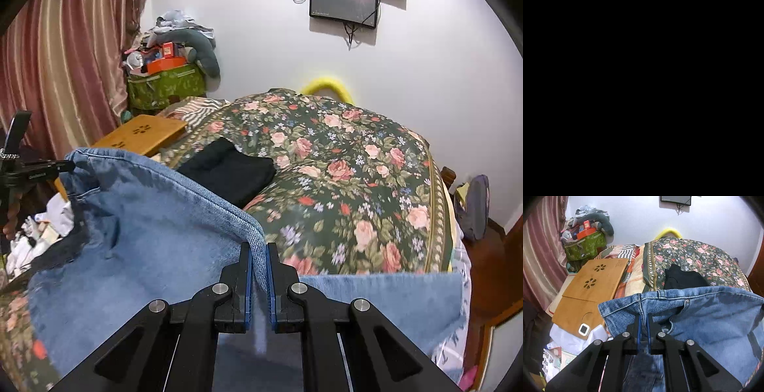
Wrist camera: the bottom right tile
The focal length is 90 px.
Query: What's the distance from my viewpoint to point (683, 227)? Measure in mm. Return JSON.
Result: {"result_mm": 977}
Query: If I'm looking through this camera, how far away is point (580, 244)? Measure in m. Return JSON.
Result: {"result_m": 0.871}
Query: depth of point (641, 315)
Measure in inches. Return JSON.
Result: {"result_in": 4.6}
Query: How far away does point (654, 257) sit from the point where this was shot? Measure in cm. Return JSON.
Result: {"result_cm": 48.0}
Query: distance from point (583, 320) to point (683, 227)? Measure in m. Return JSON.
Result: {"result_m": 1.489}
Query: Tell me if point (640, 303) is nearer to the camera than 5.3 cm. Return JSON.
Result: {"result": false}
